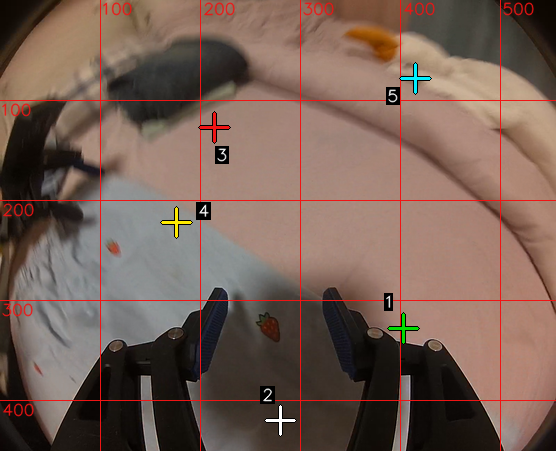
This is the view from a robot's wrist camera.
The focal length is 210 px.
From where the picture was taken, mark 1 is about 11.9 cm away.
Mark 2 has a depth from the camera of 9.4 cm.
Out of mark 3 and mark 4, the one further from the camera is mark 3.
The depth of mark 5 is 21.6 cm.
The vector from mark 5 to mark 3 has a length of 32.6 cm.
